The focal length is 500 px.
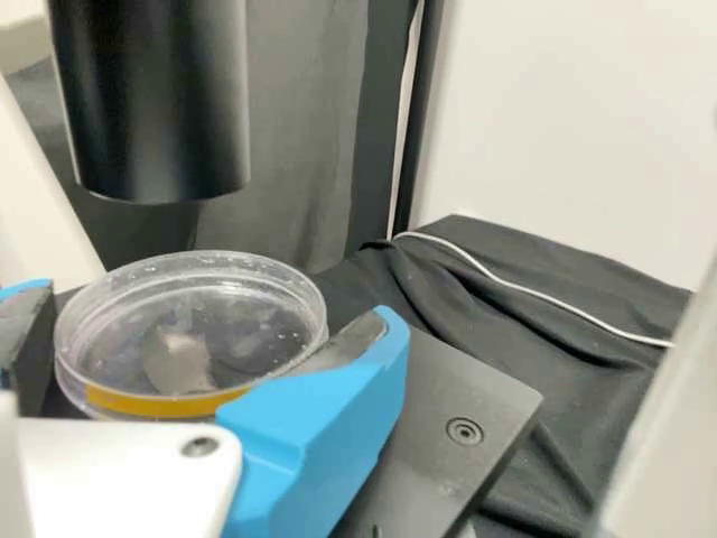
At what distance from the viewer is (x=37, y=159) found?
0.22 metres
